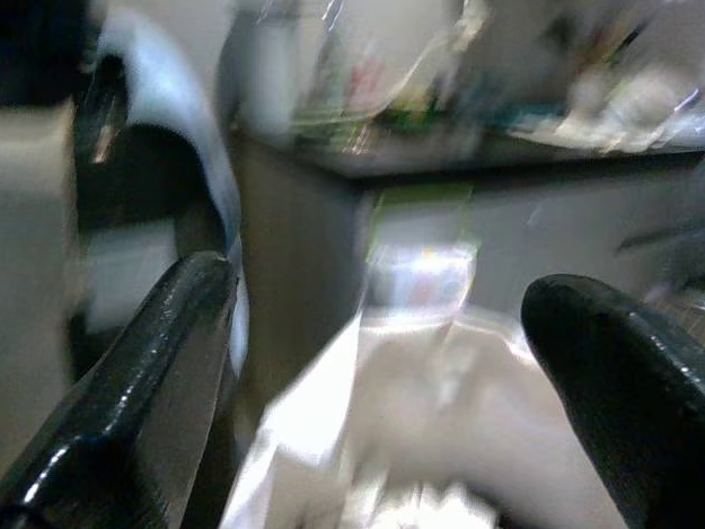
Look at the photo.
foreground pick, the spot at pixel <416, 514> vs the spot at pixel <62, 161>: the spot at pixel <62, 161>
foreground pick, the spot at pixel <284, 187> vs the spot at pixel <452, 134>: the spot at pixel <284, 187>
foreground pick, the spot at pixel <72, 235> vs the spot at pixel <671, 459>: the spot at pixel <671, 459>
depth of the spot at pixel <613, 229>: 88.5 cm
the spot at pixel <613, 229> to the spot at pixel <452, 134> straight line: 37.3 cm
